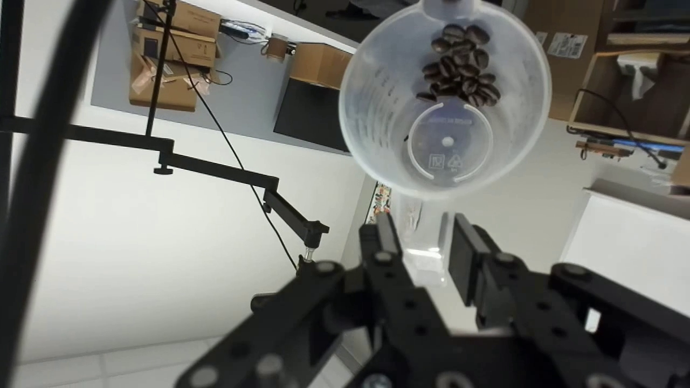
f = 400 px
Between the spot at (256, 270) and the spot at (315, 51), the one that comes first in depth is the spot at (315, 51).
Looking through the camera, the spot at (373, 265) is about 0.12 metres away.
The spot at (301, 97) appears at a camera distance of 2.11 metres.
